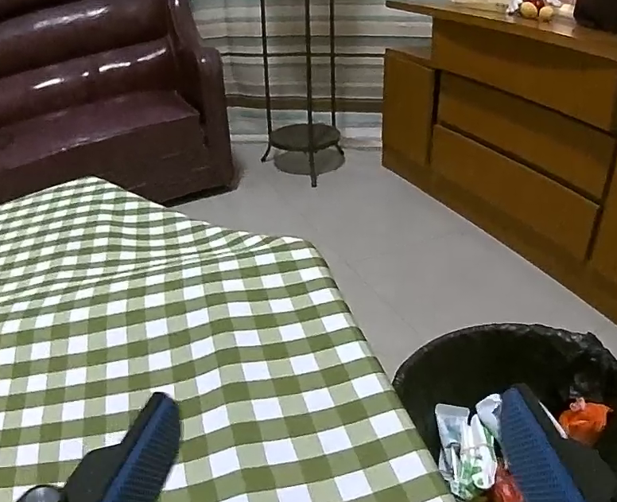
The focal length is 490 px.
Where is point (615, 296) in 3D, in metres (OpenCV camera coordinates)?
(0.779, 0.109, 1.061)

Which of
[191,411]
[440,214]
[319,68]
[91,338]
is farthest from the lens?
[319,68]

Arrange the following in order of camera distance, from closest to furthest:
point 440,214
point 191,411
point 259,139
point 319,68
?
point 191,411 → point 440,214 → point 319,68 → point 259,139

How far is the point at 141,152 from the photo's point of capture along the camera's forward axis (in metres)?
1.58

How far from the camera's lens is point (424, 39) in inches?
70.31

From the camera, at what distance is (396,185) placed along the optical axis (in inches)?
70.61

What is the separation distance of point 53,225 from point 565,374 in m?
0.53

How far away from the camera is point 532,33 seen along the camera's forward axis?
97.8 cm

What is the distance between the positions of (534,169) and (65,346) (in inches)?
48.49

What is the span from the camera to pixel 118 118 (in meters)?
1.61

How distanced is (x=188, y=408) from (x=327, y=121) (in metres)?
1.89

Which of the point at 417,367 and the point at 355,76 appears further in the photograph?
the point at 355,76

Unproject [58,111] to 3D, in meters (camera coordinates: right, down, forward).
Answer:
(-1.000, -0.559, 1.710)

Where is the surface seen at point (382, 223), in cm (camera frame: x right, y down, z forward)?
(24.0, -9.1, 156.7)

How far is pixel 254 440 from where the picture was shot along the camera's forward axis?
228mm

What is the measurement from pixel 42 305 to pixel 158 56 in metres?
1.76

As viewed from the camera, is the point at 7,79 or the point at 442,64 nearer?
the point at 442,64

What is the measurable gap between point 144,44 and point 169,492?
203.1 centimetres

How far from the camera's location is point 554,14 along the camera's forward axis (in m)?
1.32

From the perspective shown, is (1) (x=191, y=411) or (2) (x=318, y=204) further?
(2) (x=318, y=204)

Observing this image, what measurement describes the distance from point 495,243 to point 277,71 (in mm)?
1136

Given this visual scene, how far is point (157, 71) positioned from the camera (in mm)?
1825

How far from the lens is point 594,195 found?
1.04 m
